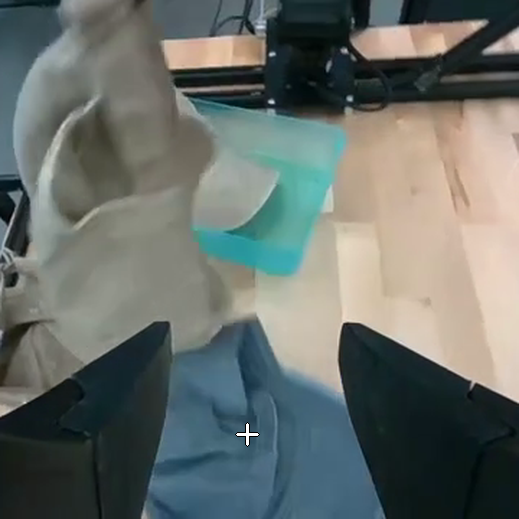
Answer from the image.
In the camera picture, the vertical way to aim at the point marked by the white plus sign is down.
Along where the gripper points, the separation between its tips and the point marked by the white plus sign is 212 millimeters.
